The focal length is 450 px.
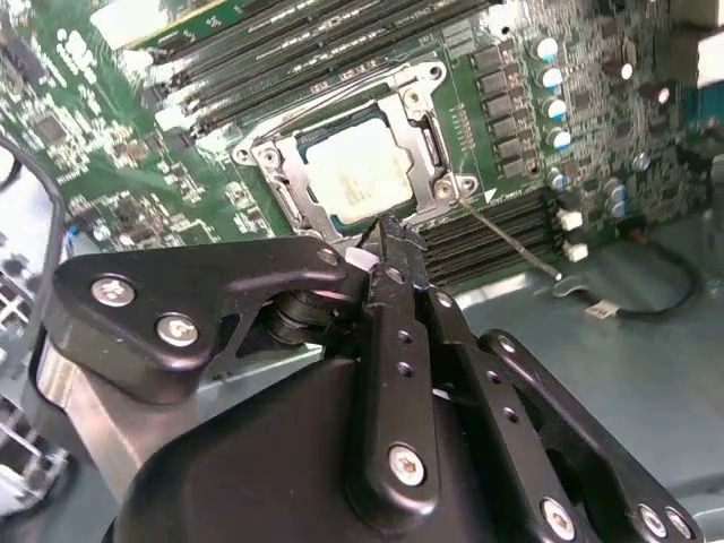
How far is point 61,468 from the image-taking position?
0.241m

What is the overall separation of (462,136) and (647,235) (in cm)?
11.2

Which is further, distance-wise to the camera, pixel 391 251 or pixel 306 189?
pixel 306 189

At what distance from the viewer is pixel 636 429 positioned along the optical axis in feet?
0.540

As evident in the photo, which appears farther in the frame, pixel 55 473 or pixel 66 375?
pixel 55 473

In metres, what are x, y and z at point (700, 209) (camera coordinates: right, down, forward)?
(0.177, -0.031, 0.231)

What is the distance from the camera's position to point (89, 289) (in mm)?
68

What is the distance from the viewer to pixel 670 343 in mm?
186

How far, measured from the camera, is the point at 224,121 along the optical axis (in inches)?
7.80

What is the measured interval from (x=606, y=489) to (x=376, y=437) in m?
0.052

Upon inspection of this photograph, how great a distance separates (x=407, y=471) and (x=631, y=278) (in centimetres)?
20.3

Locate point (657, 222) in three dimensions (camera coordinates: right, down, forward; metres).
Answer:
(0.157, -0.025, 0.234)

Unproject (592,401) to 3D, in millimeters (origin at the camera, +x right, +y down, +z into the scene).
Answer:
(94, 53, 180)

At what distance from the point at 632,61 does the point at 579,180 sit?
0.181 ft

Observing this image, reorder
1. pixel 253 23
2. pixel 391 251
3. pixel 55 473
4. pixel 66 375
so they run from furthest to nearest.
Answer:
pixel 55 473
pixel 253 23
pixel 391 251
pixel 66 375

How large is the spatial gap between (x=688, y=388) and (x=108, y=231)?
0.269 metres

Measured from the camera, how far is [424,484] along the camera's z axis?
0.199ft

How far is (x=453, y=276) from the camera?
0.812 feet

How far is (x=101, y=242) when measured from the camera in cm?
23.2

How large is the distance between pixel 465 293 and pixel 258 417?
0.669 feet

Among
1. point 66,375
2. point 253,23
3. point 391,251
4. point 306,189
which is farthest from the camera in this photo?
point 306,189

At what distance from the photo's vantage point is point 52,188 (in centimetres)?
20.3

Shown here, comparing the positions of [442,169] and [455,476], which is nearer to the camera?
[455,476]
